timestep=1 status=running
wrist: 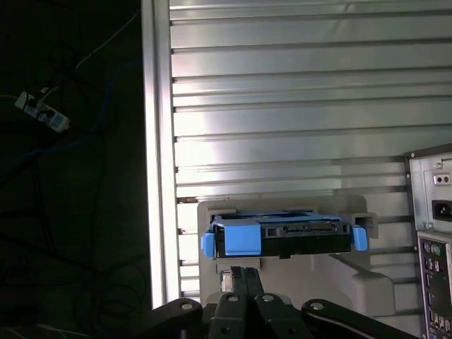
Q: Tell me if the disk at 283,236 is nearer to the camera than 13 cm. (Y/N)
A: N
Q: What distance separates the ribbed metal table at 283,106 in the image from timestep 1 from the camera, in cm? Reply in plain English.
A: About 36.9 cm.
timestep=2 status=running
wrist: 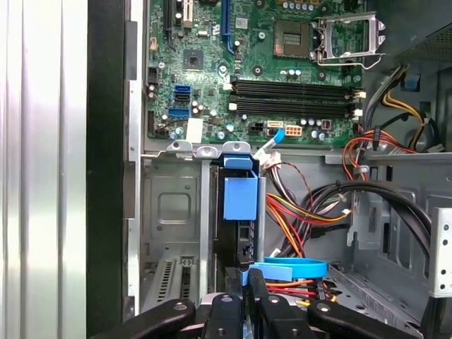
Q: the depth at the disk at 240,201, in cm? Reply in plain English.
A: Around 17.1 cm.
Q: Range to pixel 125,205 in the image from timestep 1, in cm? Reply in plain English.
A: It's roughly 116.1 cm from the lens.
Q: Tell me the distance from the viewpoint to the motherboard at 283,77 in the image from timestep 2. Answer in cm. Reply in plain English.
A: Roughly 31.2 cm.
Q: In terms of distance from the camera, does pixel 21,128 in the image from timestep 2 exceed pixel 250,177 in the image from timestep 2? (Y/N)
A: Y
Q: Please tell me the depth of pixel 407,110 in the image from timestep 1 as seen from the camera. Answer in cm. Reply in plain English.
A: That's 37.2 cm.
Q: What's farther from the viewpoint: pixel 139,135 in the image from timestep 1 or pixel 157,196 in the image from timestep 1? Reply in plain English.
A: Pixel 139,135 in the image from timestep 1, by depth.
